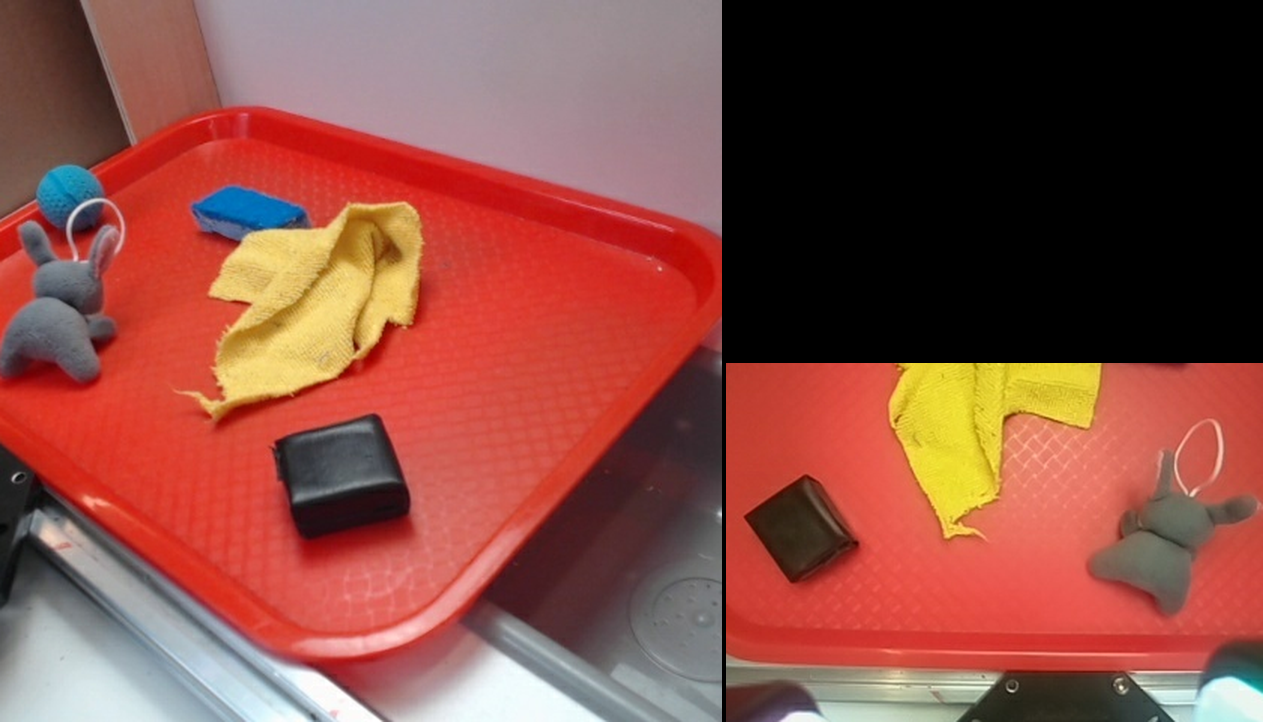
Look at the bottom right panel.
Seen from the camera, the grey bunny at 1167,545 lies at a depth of 10in.
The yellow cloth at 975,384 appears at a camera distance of 11in.
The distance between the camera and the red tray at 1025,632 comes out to 11in.
